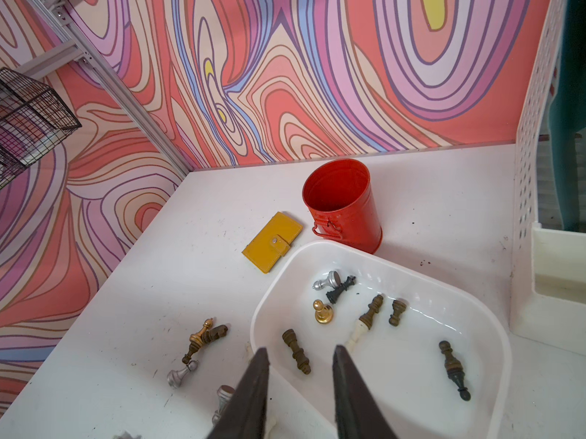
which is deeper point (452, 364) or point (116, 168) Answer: Point (116, 168) is deeper.
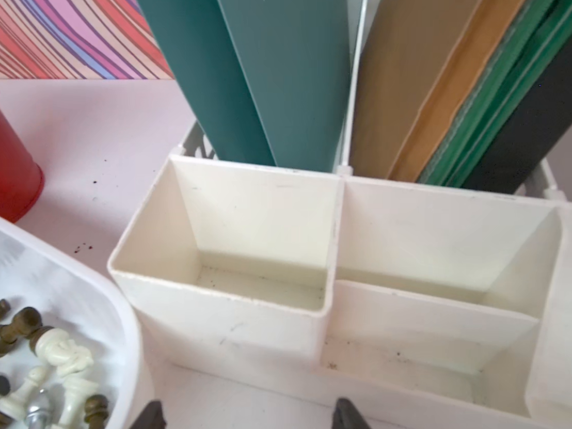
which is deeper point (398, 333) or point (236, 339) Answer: Point (398, 333) is deeper.
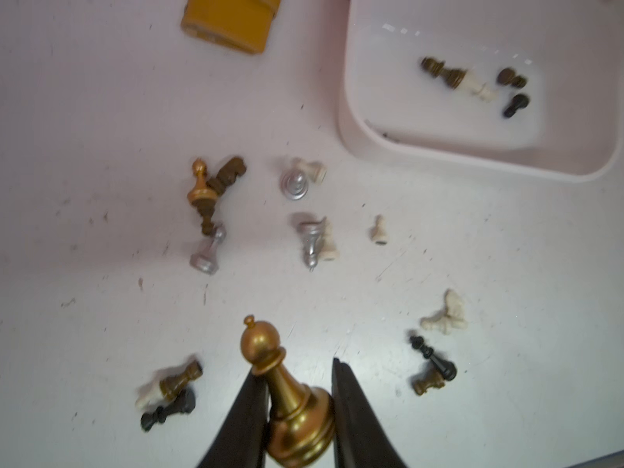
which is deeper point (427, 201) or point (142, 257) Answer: Point (427, 201) is deeper.
